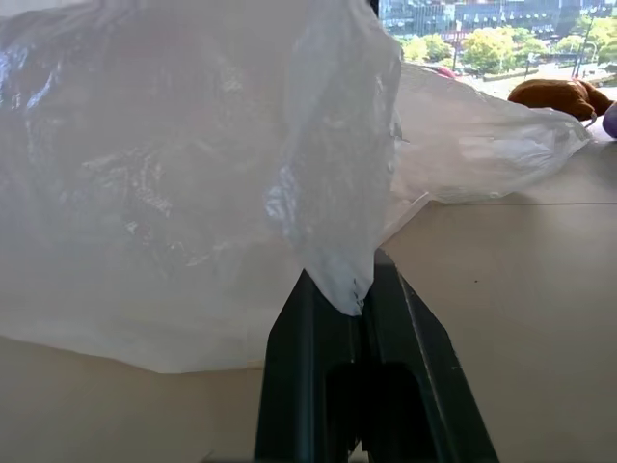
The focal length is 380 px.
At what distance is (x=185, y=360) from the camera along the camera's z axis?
0.406ft

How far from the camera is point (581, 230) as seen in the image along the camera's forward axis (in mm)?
220

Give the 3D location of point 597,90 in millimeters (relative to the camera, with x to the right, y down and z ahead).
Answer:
(318, -158, 417)

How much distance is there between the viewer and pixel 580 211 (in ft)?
0.787

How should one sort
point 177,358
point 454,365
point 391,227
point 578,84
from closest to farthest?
point 454,365 → point 177,358 → point 391,227 → point 578,84

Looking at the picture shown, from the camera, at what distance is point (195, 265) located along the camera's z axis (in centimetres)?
11.9

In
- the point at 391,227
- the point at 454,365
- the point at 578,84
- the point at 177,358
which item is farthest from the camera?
the point at 578,84

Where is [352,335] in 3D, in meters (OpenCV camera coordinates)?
(0.007, 0.017, 0.064)

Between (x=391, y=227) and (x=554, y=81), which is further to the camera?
(x=554, y=81)

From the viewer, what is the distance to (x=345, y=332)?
0.064 meters

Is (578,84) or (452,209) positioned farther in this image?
(578,84)

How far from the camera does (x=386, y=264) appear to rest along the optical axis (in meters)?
0.073

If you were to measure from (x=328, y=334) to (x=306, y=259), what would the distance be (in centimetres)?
1.4

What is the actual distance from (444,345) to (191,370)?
8.9cm

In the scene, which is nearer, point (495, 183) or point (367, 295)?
point (367, 295)

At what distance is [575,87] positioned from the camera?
404mm

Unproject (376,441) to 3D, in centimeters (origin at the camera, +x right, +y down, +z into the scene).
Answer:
(1.1, 3.6, 6.5)

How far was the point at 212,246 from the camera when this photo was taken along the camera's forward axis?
117 mm

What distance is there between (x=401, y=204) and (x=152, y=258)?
0.548 ft

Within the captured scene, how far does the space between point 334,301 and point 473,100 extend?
0.249 meters

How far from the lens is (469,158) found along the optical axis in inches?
10.39

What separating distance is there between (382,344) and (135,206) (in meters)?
0.089

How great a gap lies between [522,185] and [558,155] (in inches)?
1.32
